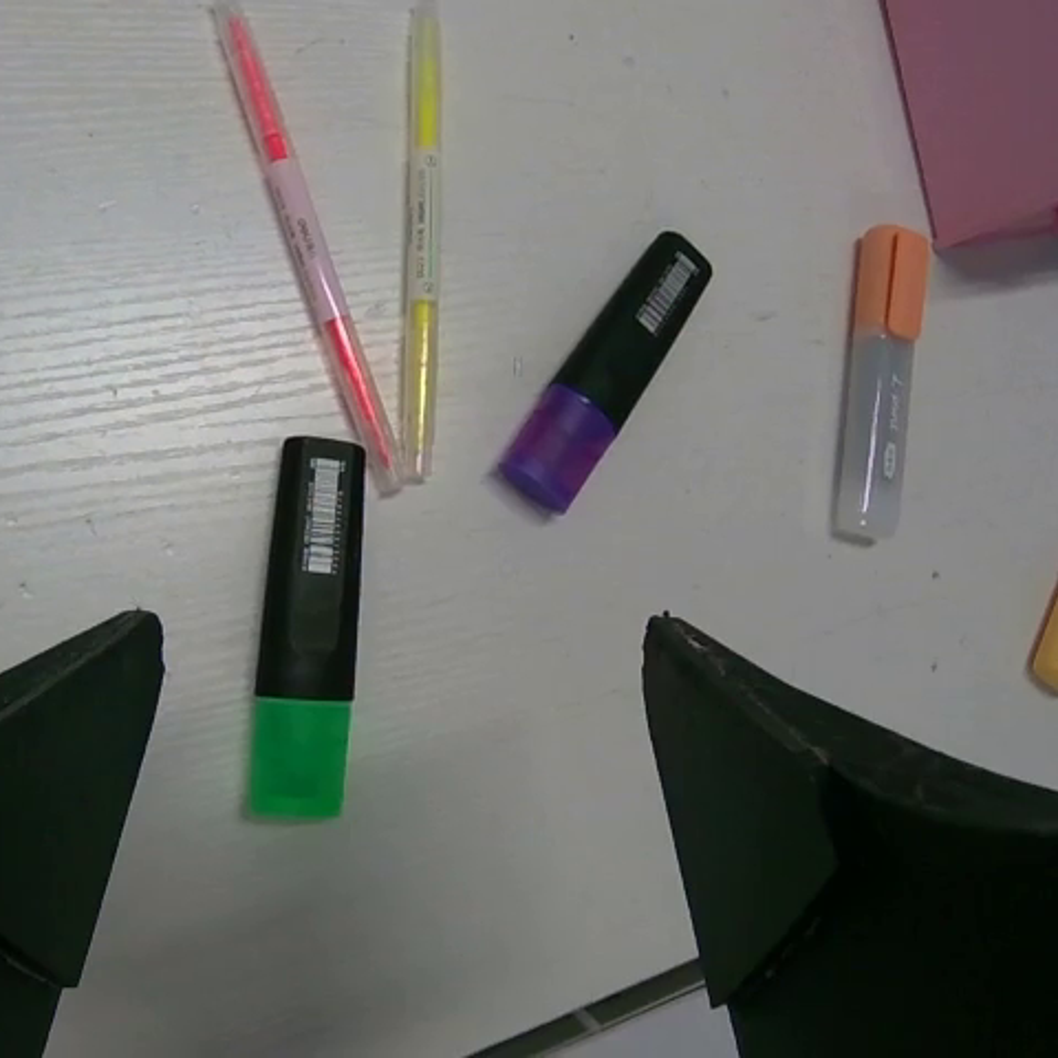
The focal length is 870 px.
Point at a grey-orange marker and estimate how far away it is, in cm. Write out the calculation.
Position in the image: (880, 380)
Opposite edges: (865, 543), (895, 224)
Size in pixels = √((895 − 865)² + (543 − 224)²) = 320 px
Physical size ≈ 11.9 cm
Depth = focal length × physical size ÷ size in pixels = 870 × 11.9 ÷ 320 = 32.4 cm
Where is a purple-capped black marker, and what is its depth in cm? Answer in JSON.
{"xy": [609, 369], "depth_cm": 27.2}
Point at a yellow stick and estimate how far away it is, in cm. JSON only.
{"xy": [422, 232], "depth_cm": 26.7}
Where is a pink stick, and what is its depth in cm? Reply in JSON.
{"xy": [307, 243], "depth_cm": 25.5}
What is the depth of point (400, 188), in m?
0.270
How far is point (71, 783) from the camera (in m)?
0.115
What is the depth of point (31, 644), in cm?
22.7
